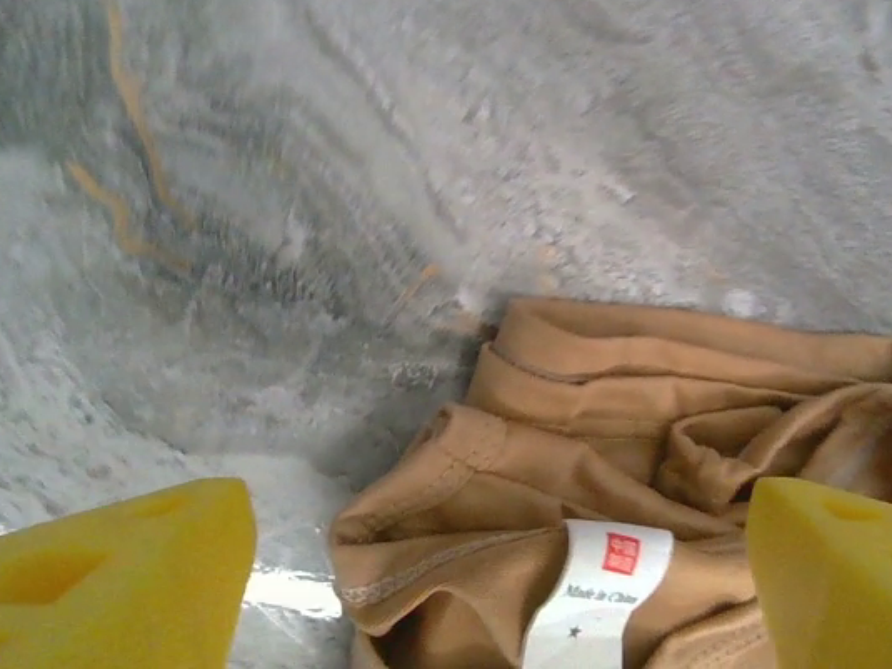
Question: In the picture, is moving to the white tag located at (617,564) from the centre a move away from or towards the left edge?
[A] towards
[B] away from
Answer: B

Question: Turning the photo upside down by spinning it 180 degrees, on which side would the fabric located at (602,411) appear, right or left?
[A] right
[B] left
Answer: B

